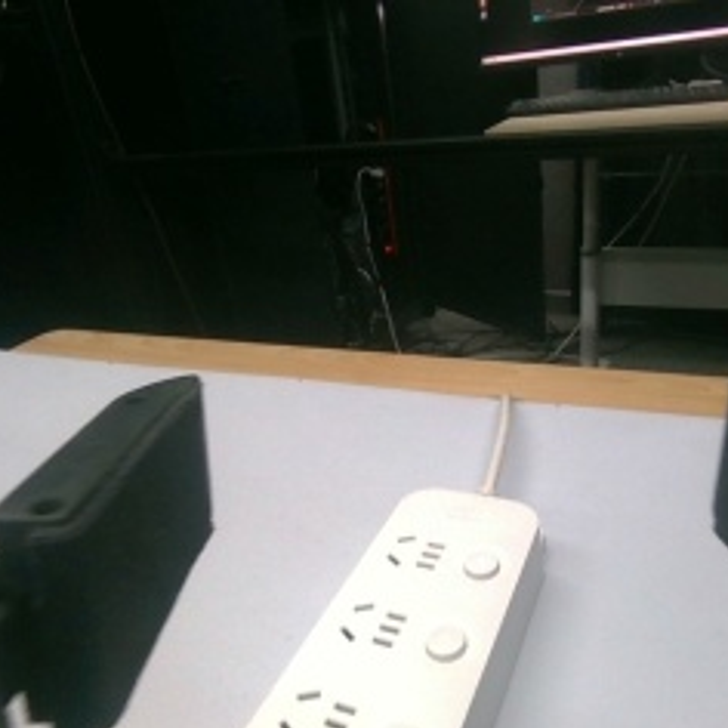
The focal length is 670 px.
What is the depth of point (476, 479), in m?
0.386
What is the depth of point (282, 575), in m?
0.330
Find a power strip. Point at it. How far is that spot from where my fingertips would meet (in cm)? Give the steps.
Where the fingertips would meet: at (441, 409), depth ≈ 11.2 cm
Power strip: at (405, 661), depth ≈ 23.9 cm
Ahead = object depth - fingertip depth = 23.9 - 11.2 = 12.7 cm
Right of the fingertips ≈ -0.3 cm
Down from the fingertips ≈ 9.8 cm
Total distance = sqrt(ahead^2 + right^2 + down^2) = sqrt(12.7^2 + (-0.3)^2 + 9.8^2) = 16.0 cm
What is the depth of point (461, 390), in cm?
51.8
